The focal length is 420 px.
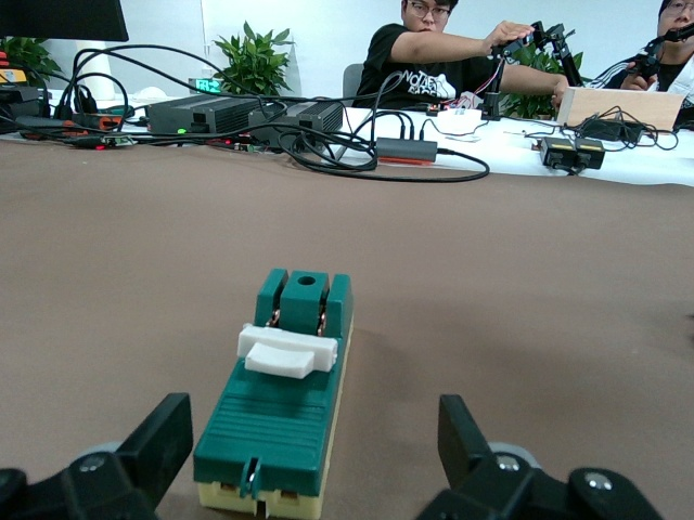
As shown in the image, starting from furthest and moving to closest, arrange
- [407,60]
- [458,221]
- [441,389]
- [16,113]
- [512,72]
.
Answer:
[512,72]
[407,60]
[16,113]
[458,221]
[441,389]

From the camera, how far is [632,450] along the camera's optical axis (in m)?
0.182

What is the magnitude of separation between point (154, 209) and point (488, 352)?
0.341 metres

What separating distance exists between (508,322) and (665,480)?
0.370 ft

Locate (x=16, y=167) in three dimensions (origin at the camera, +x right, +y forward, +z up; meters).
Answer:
(-0.419, 0.523, 0.123)

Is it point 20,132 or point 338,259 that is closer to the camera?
point 338,259

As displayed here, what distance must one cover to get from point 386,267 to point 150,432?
0.745 ft

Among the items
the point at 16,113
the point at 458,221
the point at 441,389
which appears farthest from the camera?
the point at 16,113

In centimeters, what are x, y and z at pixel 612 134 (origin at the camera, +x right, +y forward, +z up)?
(57.8, 91.9, 28.7)

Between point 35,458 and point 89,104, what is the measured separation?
770 millimetres

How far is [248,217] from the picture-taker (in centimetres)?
40.5

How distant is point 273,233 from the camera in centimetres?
37.3

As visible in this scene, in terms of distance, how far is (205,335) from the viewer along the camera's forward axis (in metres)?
0.241

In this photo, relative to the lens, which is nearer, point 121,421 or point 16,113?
point 121,421

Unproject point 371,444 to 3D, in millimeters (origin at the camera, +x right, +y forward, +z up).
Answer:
(9, 179, -77)

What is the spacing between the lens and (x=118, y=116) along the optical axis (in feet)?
2.473

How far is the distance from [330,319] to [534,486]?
0.112 m

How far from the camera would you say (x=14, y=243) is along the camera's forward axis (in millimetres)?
335

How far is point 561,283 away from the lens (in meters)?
0.315

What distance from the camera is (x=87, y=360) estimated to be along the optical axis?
8.58 inches

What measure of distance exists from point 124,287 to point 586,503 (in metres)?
0.283

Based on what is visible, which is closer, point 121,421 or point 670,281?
point 121,421

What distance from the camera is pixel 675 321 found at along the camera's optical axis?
0.274 meters
